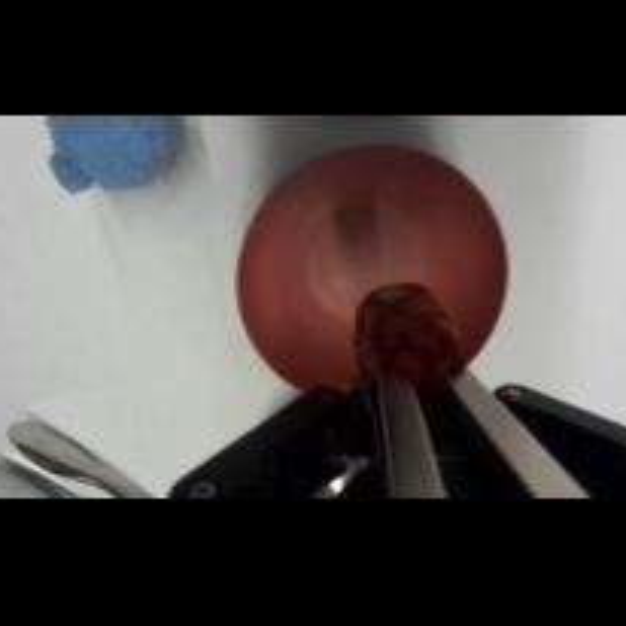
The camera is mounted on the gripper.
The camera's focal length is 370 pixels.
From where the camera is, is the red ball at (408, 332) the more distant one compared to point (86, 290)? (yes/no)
no
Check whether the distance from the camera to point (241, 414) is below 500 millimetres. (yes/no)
yes
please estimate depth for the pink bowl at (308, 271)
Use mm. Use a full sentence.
From where the picture was taken, the pink bowl at (308, 271) is about 286 millimetres away.
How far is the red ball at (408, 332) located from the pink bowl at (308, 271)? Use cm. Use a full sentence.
Measured in 3D, the distance from the red ball at (408, 332) to the pink bowl at (308, 271) is 17.4 centimetres.
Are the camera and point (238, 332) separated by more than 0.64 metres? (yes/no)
no
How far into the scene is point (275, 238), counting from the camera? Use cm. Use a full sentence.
From the viewpoint of this photo, point (275, 238) is 25.4 centimetres away.
